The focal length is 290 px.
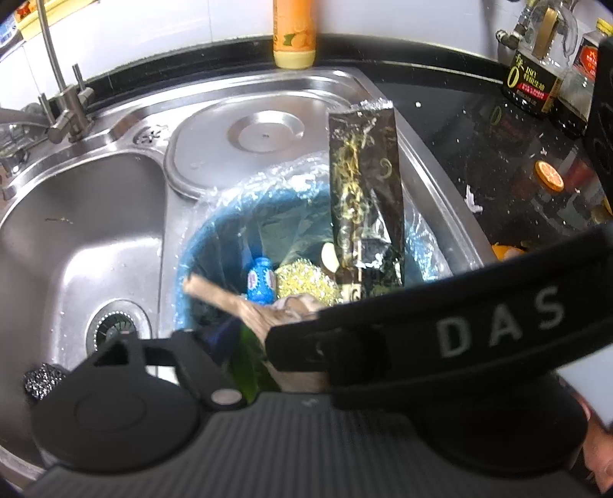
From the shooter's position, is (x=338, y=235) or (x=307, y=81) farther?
(x=307, y=81)

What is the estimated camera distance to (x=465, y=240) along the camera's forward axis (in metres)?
0.184

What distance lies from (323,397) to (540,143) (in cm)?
44.6

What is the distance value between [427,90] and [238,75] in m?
0.253

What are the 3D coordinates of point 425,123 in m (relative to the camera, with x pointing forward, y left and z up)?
(0.271, -0.127, 0.131)

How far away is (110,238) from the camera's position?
34.2 cm

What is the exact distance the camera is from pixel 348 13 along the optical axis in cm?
30.8

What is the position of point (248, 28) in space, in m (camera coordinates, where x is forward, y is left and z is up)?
(0.304, 0.083, 0.298)

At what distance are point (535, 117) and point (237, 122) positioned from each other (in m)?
0.486

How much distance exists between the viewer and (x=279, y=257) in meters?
0.251

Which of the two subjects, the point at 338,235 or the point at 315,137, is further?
the point at 315,137

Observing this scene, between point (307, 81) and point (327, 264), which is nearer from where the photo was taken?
point (327, 264)

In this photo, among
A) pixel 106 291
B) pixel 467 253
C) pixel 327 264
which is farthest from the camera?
pixel 106 291

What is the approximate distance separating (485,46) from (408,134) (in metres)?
0.378

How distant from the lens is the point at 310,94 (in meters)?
0.307

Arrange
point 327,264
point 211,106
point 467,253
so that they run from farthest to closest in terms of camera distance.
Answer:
1. point 211,106
2. point 327,264
3. point 467,253

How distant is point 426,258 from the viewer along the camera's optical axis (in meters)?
0.183

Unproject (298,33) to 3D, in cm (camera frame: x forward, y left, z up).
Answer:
(27.7, 1.3, 25.7)

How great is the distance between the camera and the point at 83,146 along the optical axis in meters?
0.250

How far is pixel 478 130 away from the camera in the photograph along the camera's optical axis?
0.279 metres

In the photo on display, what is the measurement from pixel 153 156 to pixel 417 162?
253 mm

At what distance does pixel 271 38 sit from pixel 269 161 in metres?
0.228

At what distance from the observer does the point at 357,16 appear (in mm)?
313
